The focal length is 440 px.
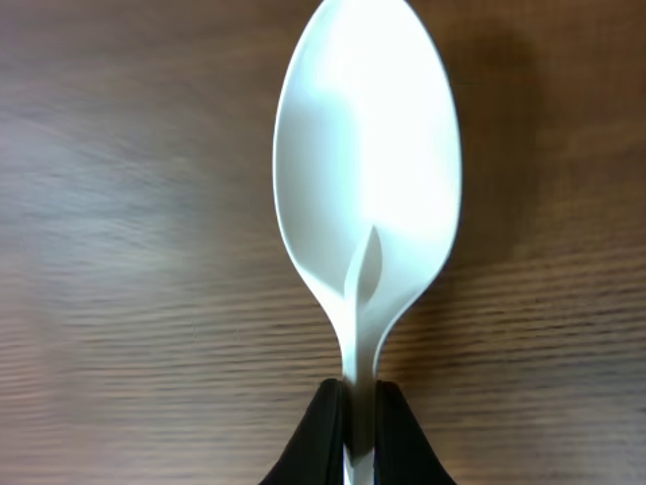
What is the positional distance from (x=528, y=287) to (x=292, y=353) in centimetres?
6.0

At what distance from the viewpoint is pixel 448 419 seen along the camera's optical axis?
0.346 ft

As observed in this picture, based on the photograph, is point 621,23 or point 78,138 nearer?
point 621,23

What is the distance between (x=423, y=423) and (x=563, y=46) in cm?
9.3

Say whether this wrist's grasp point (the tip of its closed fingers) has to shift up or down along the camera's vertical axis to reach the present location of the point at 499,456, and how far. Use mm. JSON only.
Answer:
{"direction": "down", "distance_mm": 18}

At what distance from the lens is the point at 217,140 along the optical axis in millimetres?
112

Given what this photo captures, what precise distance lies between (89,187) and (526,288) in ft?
0.38

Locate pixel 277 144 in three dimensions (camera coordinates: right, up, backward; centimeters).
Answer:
(-0.9, 2.1, -9.5)

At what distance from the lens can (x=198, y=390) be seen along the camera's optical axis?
122 mm

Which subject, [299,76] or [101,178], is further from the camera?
[101,178]

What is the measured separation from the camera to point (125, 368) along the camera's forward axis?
12.6cm

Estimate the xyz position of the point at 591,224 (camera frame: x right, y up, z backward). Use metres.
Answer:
(0.060, 0.004, -0.092)

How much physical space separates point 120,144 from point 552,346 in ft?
0.39

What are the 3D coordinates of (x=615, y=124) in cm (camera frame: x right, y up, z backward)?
(6.3, 2.6, -8.9)

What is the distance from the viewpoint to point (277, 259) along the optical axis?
11.1cm

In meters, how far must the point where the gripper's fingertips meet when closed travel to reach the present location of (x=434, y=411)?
0.02

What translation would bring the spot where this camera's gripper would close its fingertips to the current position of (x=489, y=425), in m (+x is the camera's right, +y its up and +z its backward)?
(0.033, -0.010, -0.008)

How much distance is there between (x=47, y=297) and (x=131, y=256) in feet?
0.10

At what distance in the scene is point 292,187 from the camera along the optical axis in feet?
0.31

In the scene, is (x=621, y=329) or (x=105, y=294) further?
(x=105, y=294)

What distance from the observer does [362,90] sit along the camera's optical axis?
0.285 feet

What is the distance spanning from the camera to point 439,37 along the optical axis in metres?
0.10

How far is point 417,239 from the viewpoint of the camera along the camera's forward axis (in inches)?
3.48

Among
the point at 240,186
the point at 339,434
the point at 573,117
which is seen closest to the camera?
the point at 339,434

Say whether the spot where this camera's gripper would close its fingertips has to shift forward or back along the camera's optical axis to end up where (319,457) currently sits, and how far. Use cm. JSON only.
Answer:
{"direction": "back", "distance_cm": 3.3}

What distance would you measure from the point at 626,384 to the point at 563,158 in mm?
54

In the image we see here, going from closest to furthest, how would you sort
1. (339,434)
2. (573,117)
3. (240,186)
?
(339,434)
(573,117)
(240,186)
